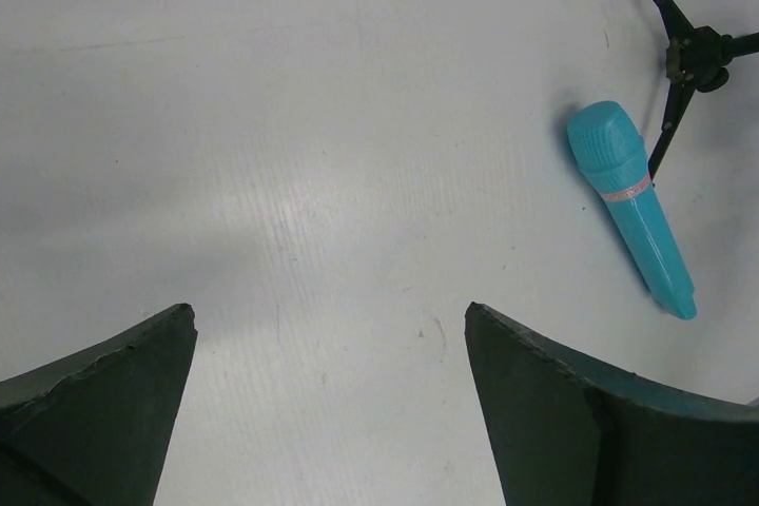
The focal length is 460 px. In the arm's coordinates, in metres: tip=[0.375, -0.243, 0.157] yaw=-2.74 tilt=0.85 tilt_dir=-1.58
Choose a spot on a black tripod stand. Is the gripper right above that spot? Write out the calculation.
Black tripod stand: pixel (701, 52)
Spot straight below the gripper: (240, 264)
Gap right in the picture ≈ 0.352 m
Gap up in the picture ≈ 0.156 m
Picture right, in the arm's axes = (cos(yaw), sin(yaw)) = (cos(-2.74), sin(-2.74)) = (-0.920, -0.391)
Picture up, in the arm's axes = (-sin(yaw), cos(yaw)) = (0.391, -0.920)
Move = gap right × picture right + gap up × picture up = 0.352 × (-0.920, -0.391) + 0.156 × (0.391, -0.920) = (-0.263, -0.281) m
Goal = tip + move = (0.375, -0.243) + (-0.263, -0.281) = (0.112, -0.524) m
Length of the move = √((-0.263)² + (-0.281)²) = 0.385 m
Lined up (within 0.02 m)? 0.385 ≥ 0.02, so no
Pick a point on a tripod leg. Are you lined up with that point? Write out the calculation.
Tripod leg: pixel (680, 28)
Spot straight below the gripper: (240, 264)
Gap right in the picture ≈ 0.340 m
Gap up in the picture ≈ 0.174 m
Picture right, in the arm's axes = (cos(yaw), sin(yaw)) = (cos(-2.74), sin(-2.74)) = (-0.920, -0.391)
Picture up, in the arm's axes = (-sin(yaw), cos(yaw)) = (0.391, -0.920)
Move = gap right × picture right + gap up × picture up = 0.340 × (-0.920, -0.391) + 0.174 × (0.391, -0.920) = (-0.245, -0.293) m
Goal = tip + move = (0.375, -0.243) + (-0.245, -0.293) = (0.130, -0.536) m
Length of the move = √((-0.245)² + (-0.293)²) = 0.382 m
Lined up (within 0.02 m)? 0.382 ≥ 0.02, so no
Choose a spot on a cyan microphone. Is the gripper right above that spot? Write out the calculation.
Cyan microphone: pixel (605, 139)
Spot straight below the gripper: (240, 264)
Gap right in the picture ≈ 0.250 m
Gap up in the picture ≈ 0.082 m
Picture right, in the arm's axes = (cos(yaw), sin(yaw)) = (cos(-2.74), sin(-2.74)) = (-0.920, -0.391)
Picture up, in the arm's axes = (-sin(yaw), cos(yaw)) = (0.391, -0.920)
Move = gap right × picture right + gap up × picture up = 0.250 × (-0.920, -0.391) + 0.082 × (0.391, -0.920) = (-0.198, -0.173) m
Goal = tip + move = (0.375, -0.243) + (-0.198, -0.173) = (0.177, -0.416) m
Length of the move = √((-0.198)² + (-0.173)²) = 0.263 m
Lined up (within 0.02 m)? 0.263 ≥ 0.02, so no
